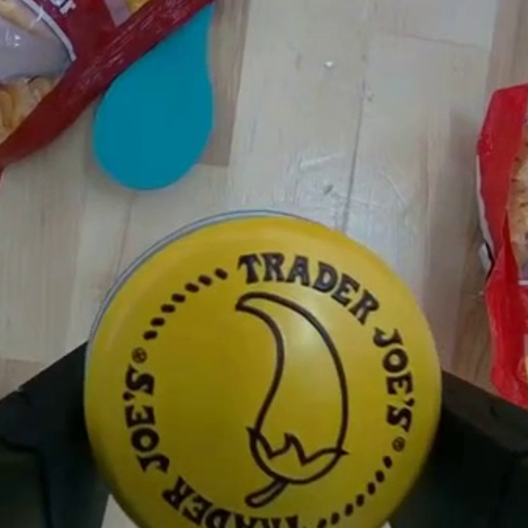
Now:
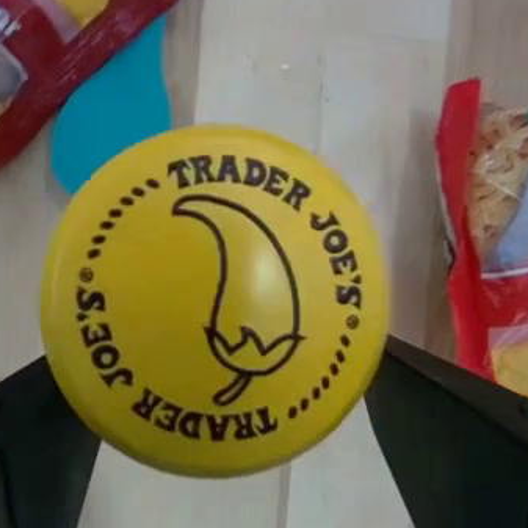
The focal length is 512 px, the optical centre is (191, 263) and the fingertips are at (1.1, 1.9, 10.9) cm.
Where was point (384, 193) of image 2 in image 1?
[421, 194]
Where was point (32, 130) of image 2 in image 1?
[75, 112]
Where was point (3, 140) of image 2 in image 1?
[47, 120]
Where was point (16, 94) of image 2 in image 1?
[64, 74]
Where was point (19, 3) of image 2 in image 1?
out of view
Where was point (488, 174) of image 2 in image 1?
out of view
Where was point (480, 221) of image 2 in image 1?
[521, 227]
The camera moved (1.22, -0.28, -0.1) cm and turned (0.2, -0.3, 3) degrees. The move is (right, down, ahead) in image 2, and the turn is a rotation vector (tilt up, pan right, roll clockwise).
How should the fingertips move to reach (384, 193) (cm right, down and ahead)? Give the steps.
Match in image 1: (421, 194)
Lens distortion: small
Corrected for the turn = (421, 194) rotated by (-0.2, 0.3, -3) degrees = (420, 184)
Parallax in x = 420 - 384 = 36 px
Pixels from centre = 420 - 191 = 229 px
Depth = (focal length * move right - pixels from centre * move ahead) / parallax = (512 * 1.22 - 229 * (-0.1)) / 36 = (624.64 - (-22.9)) / 36 = 647.54 / 36 = 18.0 cm
Right of the camera = (x - centre x) * depth / focal length = (384 - 191) * 18.0 / 512 = 6.8 cm
Down from the camera = (y - centre y) * depth / focal length = (193 - 263) * 18.0 / 512 = -2.5 cm
From the fingertips = (right, down, depth) - fingertips = (6.8, -2.5, 18.0) - (1.1, 1.9, 10.9) = (5.7, -4.4, 7.1) cm
Between the fingers? no
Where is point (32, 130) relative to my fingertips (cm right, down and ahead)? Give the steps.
Match in image 1: (75, 112)
Lens distortion: small
Corrected for the turn = (75, 112) rotated by (-0.2, 0.3, -3) degrees = (70, 120)
Parallax in x = 70 - 32 = 38 px
Pixels from centre = 70 - 191 = -121 px
Depth = (focal length * move right - pixels from centre * move ahead) / parallax = (512 * 1.22 - (-121) * (-0.1)) / 38 = (624.64 - 12.1) / 38 = 612.54 / 38 = 16.1 cm
Right of the camera = (x - centre x) * depth / focal length = (32 - 191) * 16.1 / 512 = -5.0 cm
Down from the camera = (y - centre y) * depth / focal length = (130 - 263) * 16.1 / 512 = -4.2 cm
From the fingertips = (right, down, depth) - fingertips = (-5.0, -4.2, 16.1) - (1.1, 1.9, 10.9) = (-6.1, -6.1, 5.2) cm
Between the fingers? no
